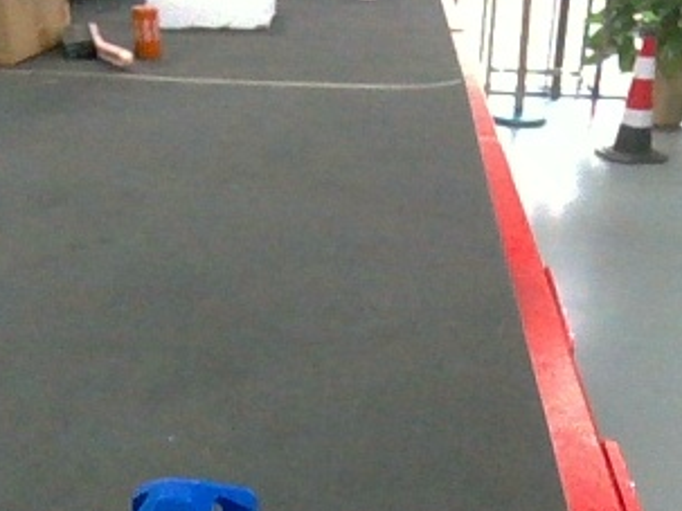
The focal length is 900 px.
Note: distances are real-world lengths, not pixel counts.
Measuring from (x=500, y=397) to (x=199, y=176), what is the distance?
53.5 centimetres

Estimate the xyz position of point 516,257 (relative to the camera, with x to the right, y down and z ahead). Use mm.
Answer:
(155, 3, 796)

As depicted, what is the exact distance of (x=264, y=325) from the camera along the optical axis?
0.662 m

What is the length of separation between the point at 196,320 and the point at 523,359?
23.9cm

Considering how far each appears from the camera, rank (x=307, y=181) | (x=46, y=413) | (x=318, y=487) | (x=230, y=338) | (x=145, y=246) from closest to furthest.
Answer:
(x=318, y=487)
(x=46, y=413)
(x=230, y=338)
(x=145, y=246)
(x=307, y=181)

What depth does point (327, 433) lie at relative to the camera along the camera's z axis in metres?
0.519

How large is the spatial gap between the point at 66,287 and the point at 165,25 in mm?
1330

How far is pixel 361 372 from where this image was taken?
0.591 metres

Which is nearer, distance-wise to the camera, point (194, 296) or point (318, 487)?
point (318, 487)

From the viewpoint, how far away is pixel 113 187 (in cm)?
96.4

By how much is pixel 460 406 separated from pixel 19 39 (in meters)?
1.269

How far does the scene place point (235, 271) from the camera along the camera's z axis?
0.758 m

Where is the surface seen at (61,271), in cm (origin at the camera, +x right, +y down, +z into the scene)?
(-22.7, 1.5, 75.4)

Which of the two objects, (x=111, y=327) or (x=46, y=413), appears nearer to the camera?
(x=46, y=413)

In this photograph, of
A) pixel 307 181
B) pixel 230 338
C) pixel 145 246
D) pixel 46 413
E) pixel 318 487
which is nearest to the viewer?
pixel 318 487

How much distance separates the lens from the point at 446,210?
0.906 meters

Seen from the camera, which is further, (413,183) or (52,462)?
(413,183)

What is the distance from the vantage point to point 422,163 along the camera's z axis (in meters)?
1.051

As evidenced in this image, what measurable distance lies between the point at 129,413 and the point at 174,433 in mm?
39

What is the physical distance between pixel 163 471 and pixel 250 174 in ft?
1.848

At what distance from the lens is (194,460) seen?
1.619ft

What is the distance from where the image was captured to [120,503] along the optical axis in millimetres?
457

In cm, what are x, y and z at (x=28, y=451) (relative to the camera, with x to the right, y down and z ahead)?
(-17.4, 11.0, 50.2)
